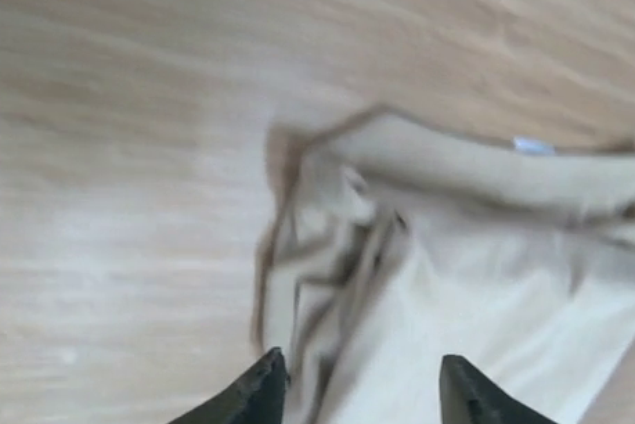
[INFO] the tan cloth @ 428,244 horizontal side vs hand: Right
[INFO] jaw tips to the tan cloth @ 428,244 forward along the gripper's pointing direction: 6.7 cm
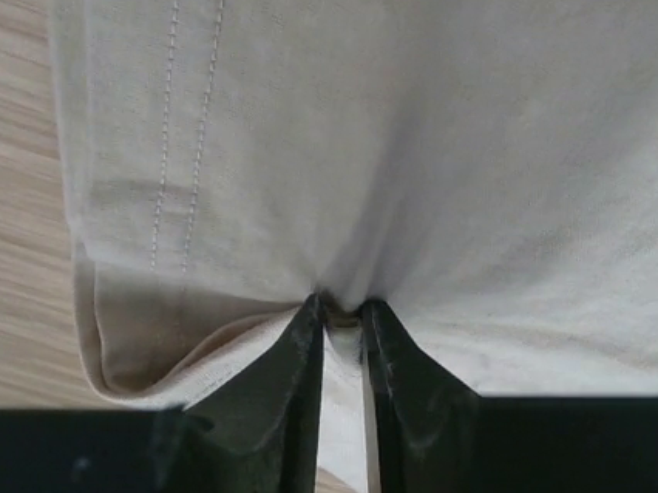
[INFO] the cloth @ 529,105 horizontal side vs hand: Right
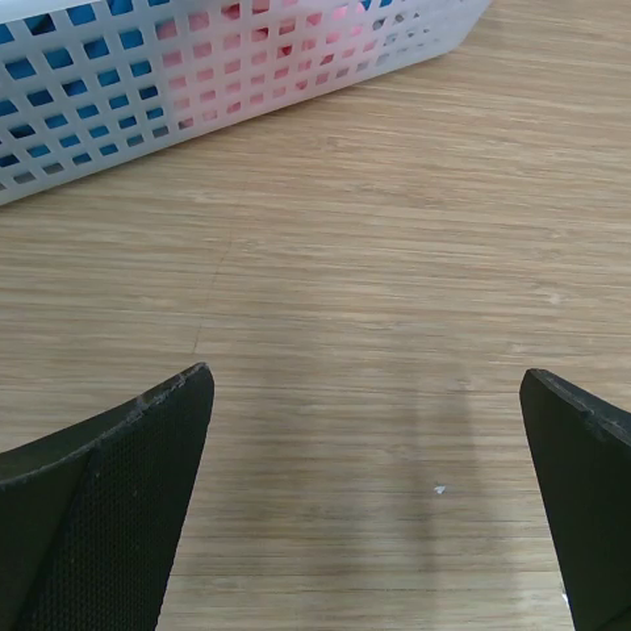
[INFO] the white lattice basket @ 78,88 horizontal side vs hand: Left
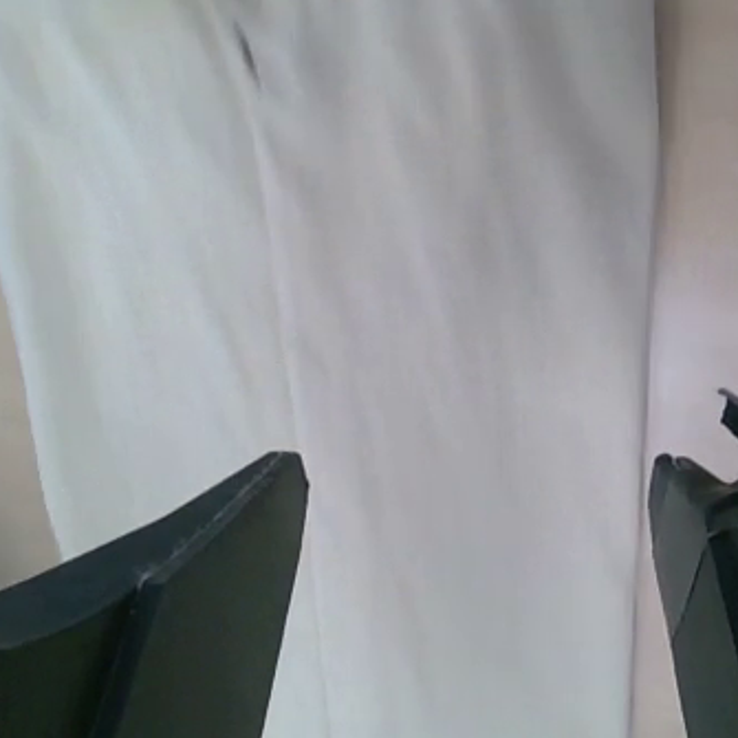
[INFO] the cloth @ 302,102 horizontal side vs hand: Left
